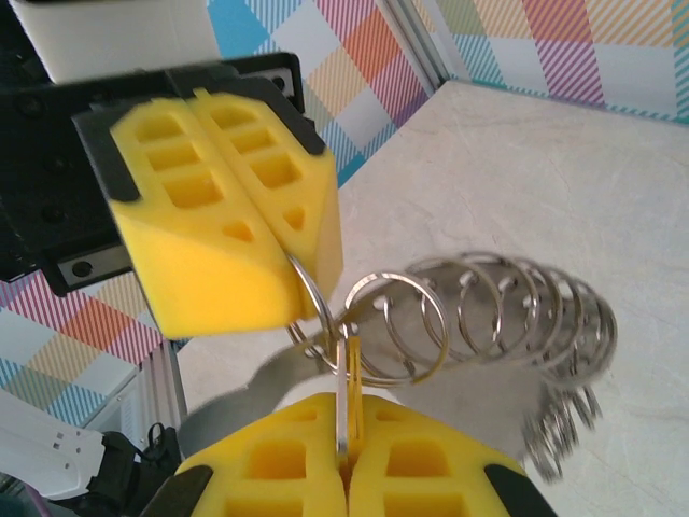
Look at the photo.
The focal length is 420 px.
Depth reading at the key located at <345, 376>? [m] 0.076 m
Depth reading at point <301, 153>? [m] 0.099 m
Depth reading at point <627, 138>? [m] 0.477 m
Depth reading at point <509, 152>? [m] 0.571 m
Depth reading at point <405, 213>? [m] 0.623 m
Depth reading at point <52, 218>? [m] 0.123 m
